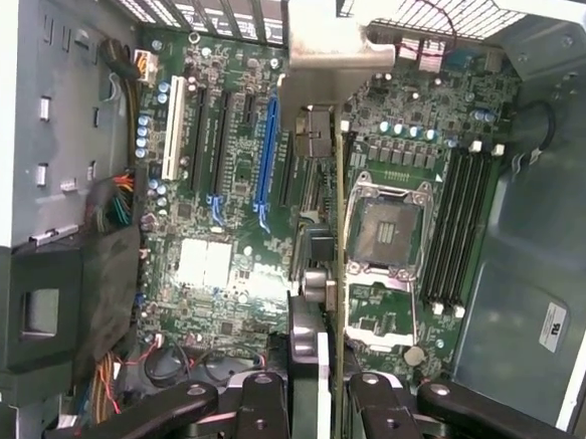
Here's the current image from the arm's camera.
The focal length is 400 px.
- Distance of the motherboard at [219, 262] from camera < 86 cm? Answer yes or no.
= Yes
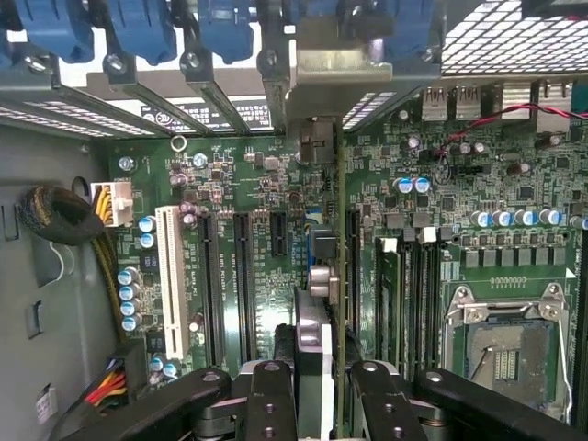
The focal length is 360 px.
- Distance of the green circuit board at [249, 179] from camera < 10 cm? Answer yes or no.
= No
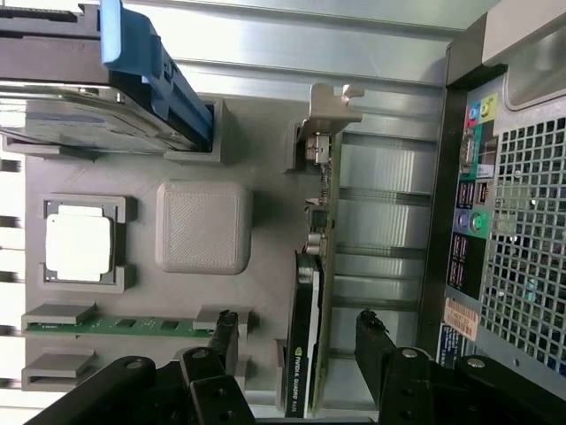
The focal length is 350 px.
- Distance of the gpu at [309, 353] from camera < 8 cm? Answer yes or no.
= No
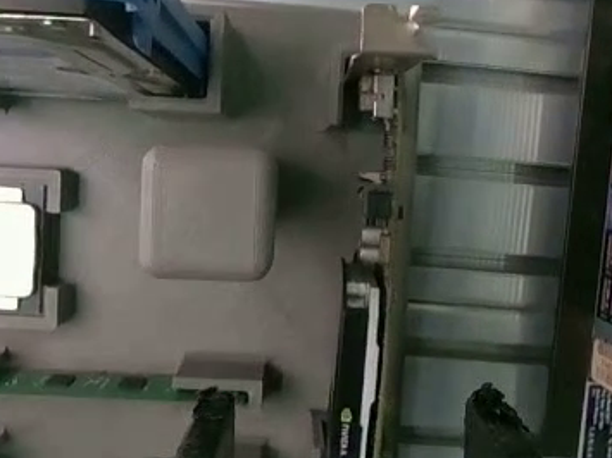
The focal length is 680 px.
- Distance of the spot at pixel [576, 241] from camera < 10 cm? Answer yes or no.
= No
